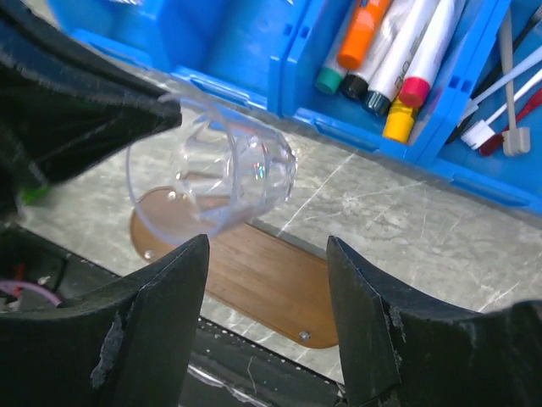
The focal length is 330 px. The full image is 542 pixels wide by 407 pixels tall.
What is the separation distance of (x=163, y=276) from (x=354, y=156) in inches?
13.61

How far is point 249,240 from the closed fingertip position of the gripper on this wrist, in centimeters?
25.5

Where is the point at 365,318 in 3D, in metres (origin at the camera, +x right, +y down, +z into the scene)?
(0.022, 0.028, 0.081)

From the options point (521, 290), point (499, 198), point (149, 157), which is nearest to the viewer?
point (499, 198)

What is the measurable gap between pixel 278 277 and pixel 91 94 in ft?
0.98

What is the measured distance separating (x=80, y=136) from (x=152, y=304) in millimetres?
113

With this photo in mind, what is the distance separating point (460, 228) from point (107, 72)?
0.38 meters

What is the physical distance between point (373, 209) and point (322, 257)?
8.5 centimetres

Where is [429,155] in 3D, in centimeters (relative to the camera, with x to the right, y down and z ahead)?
(14.9, -4.5, 32.4)

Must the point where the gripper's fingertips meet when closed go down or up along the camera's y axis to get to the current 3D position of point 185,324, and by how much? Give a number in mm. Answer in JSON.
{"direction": "down", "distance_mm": 24}

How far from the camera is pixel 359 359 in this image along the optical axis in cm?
8.7

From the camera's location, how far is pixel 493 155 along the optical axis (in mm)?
375

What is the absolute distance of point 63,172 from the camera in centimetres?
16.9

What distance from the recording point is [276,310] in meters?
0.39

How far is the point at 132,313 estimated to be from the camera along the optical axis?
0.07 meters

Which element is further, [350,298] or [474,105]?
[474,105]

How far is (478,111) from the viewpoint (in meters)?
0.37

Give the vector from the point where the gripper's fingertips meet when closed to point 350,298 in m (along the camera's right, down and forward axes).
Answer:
(0.027, 0.010, -0.050)

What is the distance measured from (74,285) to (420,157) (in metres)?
0.48

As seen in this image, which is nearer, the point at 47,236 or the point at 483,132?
the point at 483,132

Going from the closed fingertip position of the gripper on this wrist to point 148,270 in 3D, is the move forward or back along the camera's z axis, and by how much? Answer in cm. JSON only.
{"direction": "back", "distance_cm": 4.7}

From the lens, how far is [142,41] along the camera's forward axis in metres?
0.46

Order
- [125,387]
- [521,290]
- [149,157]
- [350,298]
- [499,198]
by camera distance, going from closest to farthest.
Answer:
[125,387] < [350,298] < [499,198] < [521,290] < [149,157]

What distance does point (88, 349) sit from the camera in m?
0.06

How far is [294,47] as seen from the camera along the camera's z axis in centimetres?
30.9

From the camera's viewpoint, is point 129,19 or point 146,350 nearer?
point 146,350

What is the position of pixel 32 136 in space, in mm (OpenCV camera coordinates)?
(-108, -29, 145)
